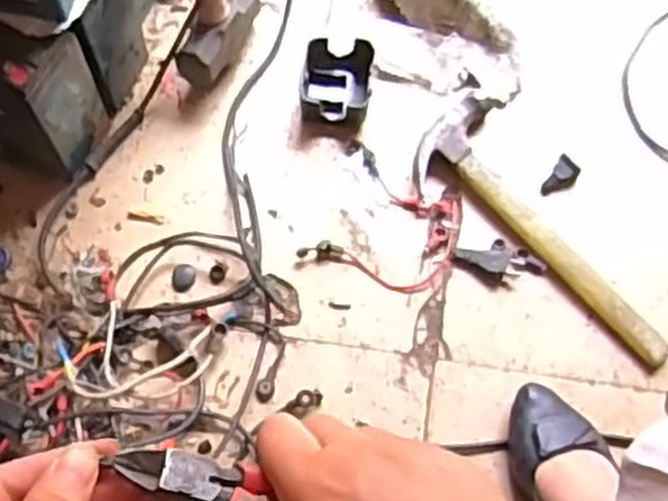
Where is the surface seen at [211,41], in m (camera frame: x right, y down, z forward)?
(-0.125, -0.206, 0.870)

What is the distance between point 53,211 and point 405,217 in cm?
36.0

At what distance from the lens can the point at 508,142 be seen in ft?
2.969

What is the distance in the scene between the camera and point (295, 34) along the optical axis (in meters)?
0.940

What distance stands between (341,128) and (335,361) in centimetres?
25.0

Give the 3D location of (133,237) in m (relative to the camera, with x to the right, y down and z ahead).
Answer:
(-0.207, -0.012, 0.854)

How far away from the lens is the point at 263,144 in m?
0.889

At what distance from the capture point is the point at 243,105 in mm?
906

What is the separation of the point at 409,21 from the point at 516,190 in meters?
0.215

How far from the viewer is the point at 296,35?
940 mm

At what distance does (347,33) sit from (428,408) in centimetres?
40.9

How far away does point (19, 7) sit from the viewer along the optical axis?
0.716 metres

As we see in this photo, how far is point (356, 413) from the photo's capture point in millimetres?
799

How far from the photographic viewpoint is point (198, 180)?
34.50 inches

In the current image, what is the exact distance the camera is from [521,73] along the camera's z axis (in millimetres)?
930

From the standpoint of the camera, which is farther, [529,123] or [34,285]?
[529,123]

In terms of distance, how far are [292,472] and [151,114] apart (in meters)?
0.649

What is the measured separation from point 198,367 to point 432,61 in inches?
15.97

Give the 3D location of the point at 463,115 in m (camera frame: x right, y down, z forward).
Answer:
(0.129, -0.133, 0.895)
